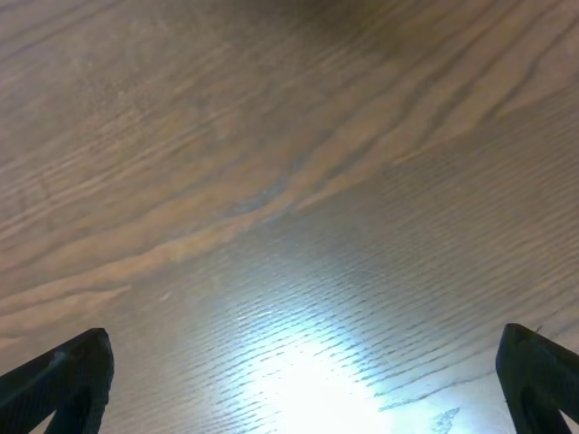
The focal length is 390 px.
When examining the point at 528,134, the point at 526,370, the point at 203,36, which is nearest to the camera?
the point at 526,370

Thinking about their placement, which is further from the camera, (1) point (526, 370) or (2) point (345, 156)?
(2) point (345, 156)

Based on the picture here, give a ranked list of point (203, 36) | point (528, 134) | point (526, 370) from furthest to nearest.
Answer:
point (203, 36)
point (528, 134)
point (526, 370)

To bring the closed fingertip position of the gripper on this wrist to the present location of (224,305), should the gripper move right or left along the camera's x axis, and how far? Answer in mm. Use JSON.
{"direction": "left", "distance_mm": 51}

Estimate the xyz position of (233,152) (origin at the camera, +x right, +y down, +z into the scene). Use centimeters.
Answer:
(-4.0, -4.7, 28.5)

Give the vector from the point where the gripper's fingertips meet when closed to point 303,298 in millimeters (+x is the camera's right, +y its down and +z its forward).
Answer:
(8, 25, 193)

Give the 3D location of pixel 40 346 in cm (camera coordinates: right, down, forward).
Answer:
(-20.0, 10.4, 31.8)

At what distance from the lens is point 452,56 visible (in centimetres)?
26.0

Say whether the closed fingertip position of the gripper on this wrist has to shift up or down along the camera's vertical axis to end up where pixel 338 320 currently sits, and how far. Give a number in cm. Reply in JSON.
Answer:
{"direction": "down", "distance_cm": 4.1}

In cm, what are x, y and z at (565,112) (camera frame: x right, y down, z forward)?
(18.5, -7.0, 25.5)

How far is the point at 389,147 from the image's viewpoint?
0.27 m

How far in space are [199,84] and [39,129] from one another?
0.428 ft

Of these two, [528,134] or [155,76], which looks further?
[155,76]

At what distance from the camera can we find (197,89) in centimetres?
28.4

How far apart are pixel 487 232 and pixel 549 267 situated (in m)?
0.05

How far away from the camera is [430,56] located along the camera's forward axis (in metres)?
0.26

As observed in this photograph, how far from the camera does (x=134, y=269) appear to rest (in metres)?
0.30

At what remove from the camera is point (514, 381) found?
8.7cm

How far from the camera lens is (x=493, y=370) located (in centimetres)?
27.5

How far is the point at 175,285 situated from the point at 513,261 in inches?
9.65

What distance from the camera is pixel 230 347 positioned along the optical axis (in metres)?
0.30

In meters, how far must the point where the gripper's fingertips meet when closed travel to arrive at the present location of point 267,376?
0.22

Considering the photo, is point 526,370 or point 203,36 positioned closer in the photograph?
point 526,370

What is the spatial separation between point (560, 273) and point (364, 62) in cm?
19.9

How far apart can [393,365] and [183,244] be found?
179 millimetres

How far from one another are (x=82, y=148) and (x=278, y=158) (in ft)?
0.49

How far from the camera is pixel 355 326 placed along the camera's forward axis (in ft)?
0.93
